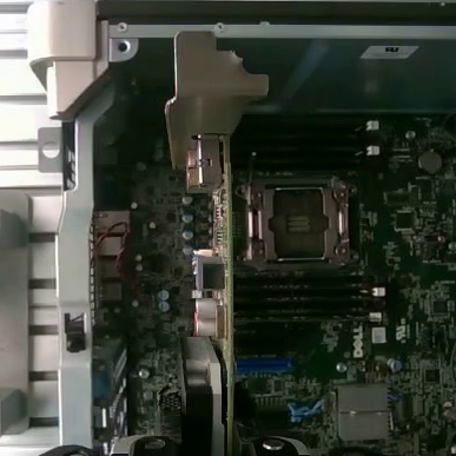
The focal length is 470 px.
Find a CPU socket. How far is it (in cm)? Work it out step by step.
Pixel: (298, 229)
Edge pixels: (248, 223), (348, 223)
Apparent size = 348 - 248 = 100 px
Actual size ≈ 8.4 cm
Depth = focal length × actual size / apparent size = 470 × 8.4 / 100 = 39.5 cm
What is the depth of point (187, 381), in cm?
13.8
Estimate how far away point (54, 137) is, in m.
0.248
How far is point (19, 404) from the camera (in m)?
0.389
